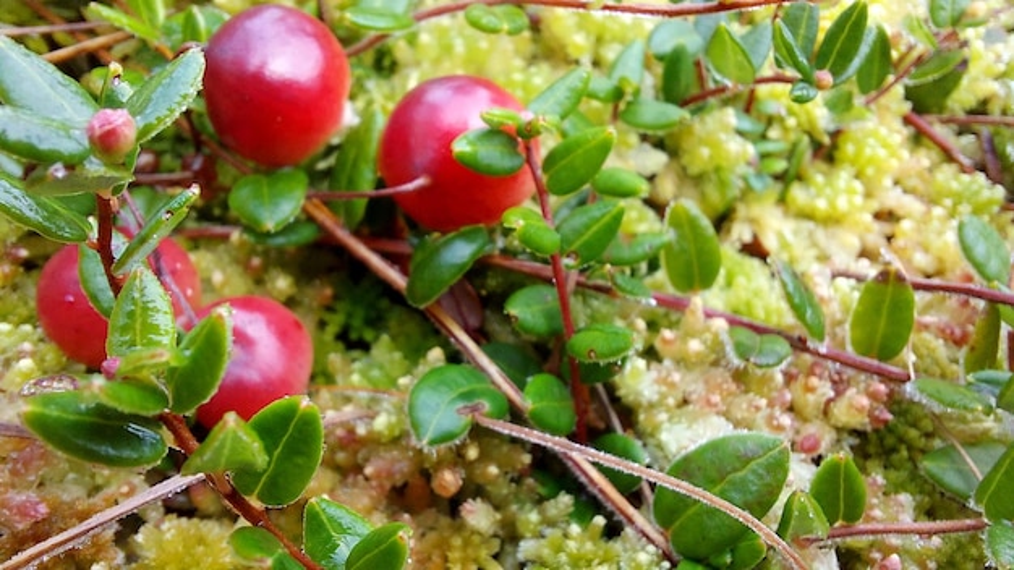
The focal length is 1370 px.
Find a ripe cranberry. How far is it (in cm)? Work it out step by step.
Location: (80, 311)
Endpoints: (39, 319), (196, 271)
Size in the image = sqrt((196 - 39)^2 + (319 - 271)^2) = 164 px
Real size ≈ 1.3 cm
Depth = focal length * real size / size in the image = 1370 * 1.3 / 164 = 10.9 cm
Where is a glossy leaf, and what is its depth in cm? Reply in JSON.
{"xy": [94, 429], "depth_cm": 8.3}
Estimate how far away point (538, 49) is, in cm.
14.1
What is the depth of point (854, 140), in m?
0.137
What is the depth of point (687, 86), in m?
0.129
